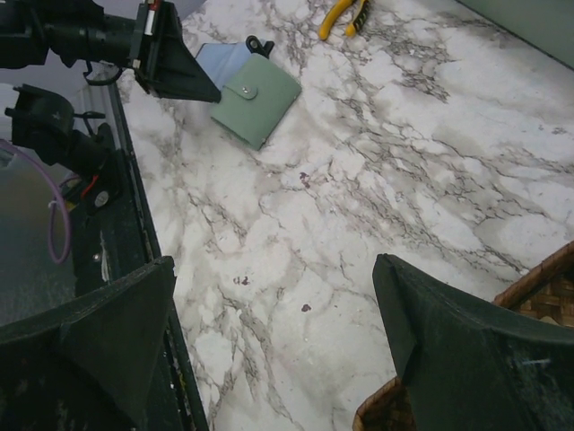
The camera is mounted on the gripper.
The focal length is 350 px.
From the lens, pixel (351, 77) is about 44.0 cm away.
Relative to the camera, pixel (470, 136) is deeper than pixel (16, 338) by 27.1 cm.
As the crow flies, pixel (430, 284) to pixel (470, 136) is 28.6 cm.
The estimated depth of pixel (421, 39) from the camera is 41.6 cm.
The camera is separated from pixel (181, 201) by 48.2 cm.
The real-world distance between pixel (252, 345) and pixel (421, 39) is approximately 39.7 cm.
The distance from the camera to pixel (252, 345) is 34.9 cm.
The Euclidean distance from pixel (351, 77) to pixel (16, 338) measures 44.2 cm.
